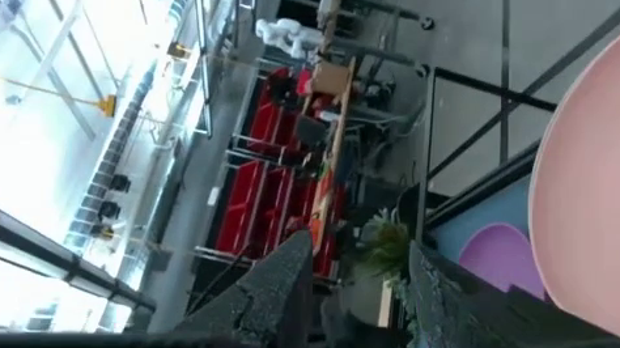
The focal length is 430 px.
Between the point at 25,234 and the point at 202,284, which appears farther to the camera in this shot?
the point at 202,284

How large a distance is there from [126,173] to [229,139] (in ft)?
3.631

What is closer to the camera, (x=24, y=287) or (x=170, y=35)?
(x=24, y=287)

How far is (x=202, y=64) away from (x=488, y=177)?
14.567ft

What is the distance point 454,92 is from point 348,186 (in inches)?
39.44

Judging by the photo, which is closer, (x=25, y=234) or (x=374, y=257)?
(x=374, y=257)

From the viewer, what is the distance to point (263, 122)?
4.731 meters

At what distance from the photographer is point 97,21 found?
11.936 ft

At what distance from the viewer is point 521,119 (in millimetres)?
2034

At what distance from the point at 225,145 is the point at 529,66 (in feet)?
10.728

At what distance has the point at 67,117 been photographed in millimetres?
3623

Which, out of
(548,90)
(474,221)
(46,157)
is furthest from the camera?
(46,157)

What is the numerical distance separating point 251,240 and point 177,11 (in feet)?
8.057

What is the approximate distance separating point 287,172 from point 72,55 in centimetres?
222.1

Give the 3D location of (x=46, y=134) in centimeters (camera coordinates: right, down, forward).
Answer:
(-211.7, -32.0, 340.7)

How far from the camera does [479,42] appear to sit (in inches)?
107.20

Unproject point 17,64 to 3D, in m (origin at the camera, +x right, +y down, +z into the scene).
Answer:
(-2.071, -0.774, 3.001)

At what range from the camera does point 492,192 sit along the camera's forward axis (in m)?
0.550

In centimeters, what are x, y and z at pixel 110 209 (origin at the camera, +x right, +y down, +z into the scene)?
(-195.1, 35.3, 415.7)

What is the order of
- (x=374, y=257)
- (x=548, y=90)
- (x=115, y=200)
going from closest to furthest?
1. (x=374, y=257)
2. (x=548, y=90)
3. (x=115, y=200)

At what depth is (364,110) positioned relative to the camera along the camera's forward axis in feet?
12.738

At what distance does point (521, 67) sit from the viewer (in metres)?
2.153

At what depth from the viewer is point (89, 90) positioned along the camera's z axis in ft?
12.537
